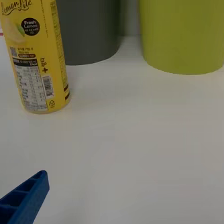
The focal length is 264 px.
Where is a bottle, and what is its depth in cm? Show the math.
Position in the image: (31, 44)
Edges: (1, 26), (58, 13)
Size in the image = √((58 − 1)² + (26 − 13)²) = 58 px
True size ≈ 6.3 cm
Distance from the camera = focal length × true size / size in the image = 264 × 6.3 / 58 = 28.7 cm
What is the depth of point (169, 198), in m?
0.245
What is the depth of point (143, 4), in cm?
43.5
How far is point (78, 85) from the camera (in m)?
0.417
